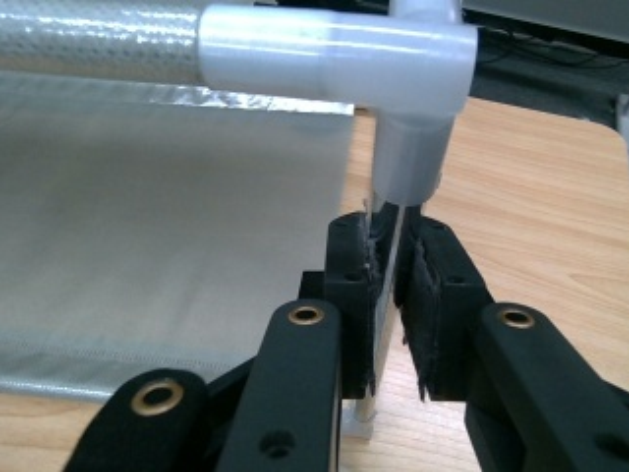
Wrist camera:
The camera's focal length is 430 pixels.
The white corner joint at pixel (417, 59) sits 6.2 cm from the camera.
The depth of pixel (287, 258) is 27.1 cm.
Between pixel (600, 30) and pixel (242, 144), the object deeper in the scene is pixel (600, 30).
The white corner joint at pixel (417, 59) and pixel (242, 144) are 29.2 cm apart.
